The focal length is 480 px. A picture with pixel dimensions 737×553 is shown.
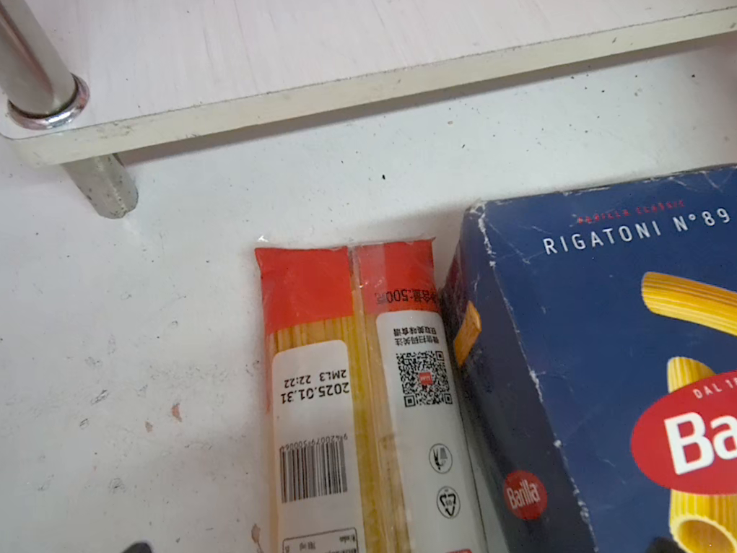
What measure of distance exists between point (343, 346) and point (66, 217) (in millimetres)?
169

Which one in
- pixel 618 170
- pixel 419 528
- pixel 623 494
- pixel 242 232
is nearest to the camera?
pixel 623 494

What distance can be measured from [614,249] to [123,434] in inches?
8.65

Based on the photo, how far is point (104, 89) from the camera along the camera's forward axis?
22.0 centimetres

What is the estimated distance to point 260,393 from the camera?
0.226m

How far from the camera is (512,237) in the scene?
186 mm

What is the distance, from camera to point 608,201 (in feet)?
0.644

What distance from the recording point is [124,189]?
0.849 feet

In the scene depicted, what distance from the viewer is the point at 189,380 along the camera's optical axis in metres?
0.227

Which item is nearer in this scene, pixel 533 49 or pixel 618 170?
pixel 533 49

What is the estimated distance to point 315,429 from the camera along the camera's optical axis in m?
0.194

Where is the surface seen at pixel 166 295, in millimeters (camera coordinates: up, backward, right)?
(-10, -246, -99)

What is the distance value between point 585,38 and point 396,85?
0.338ft

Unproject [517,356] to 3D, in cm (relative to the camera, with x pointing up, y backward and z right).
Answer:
(-2.6, -16.5, 5.2)

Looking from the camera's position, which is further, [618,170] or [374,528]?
[618,170]

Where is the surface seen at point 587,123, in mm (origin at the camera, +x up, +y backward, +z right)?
(91, -310, 142)

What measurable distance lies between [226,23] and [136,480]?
0.655ft

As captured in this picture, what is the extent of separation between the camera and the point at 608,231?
0.191 metres

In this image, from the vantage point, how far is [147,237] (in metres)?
0.262

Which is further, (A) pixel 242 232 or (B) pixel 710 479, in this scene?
(A) pixel 242 232

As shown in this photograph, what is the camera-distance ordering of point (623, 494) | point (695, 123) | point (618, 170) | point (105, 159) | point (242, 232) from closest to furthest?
point (623, 494)
point (105, 159)
point (242, 232)
point (618, 170)
point (695, 123)

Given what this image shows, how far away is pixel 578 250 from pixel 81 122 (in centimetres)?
20.8

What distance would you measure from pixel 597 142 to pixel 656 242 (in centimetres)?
13.4
